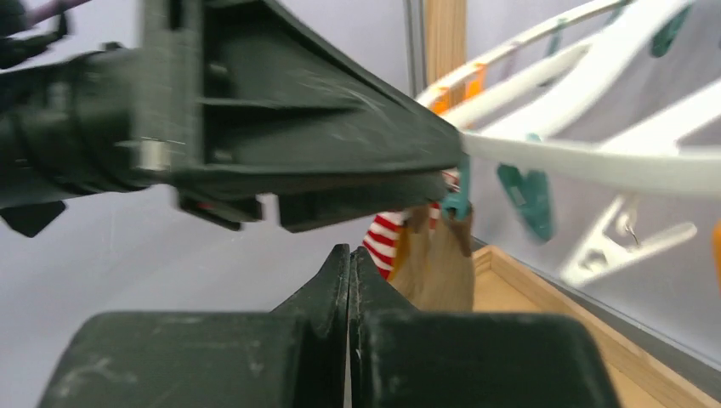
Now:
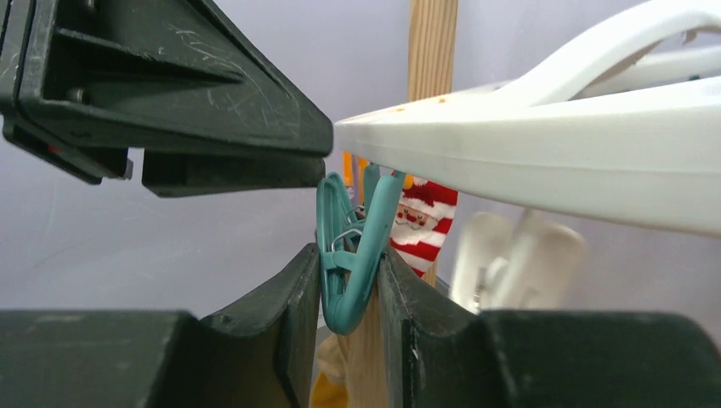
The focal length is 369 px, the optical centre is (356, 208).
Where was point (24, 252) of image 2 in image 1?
[94, 266]
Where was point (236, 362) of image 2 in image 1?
on the gripper
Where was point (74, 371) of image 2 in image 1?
on the gripper
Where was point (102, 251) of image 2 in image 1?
[159, 254]
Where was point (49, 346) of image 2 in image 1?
on the gripper
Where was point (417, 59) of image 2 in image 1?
[431, 36]
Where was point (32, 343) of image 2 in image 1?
on the gripper
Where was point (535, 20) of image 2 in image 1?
out of view
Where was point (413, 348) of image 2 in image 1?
on the gripper
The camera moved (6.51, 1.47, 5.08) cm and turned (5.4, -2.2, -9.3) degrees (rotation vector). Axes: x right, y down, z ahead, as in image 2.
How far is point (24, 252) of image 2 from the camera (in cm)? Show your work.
In image 1: (94, 266)
Lens distortion: small
Corrected for the turn = (94, 266) rotated by (-5.4, 2.2, 9.3) degrees = (103, 258)
Disparity in x = 103 - 24 = 79 px
Pixels from centre = 103 - 356 = -253 px
Depth = (focal length × move right - pixels from centre × move ahead) / disparity = (369 × 6.51 - (-253) × 5.08) / 79 = (2402.19 - (-1285.24)) / 79 = 3687.43 / 79 = 46.7 cm
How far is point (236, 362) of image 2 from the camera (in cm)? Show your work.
In image 1: it moves with the camera, so can't triangulate
Depth by eye ≈ 4.9 cm
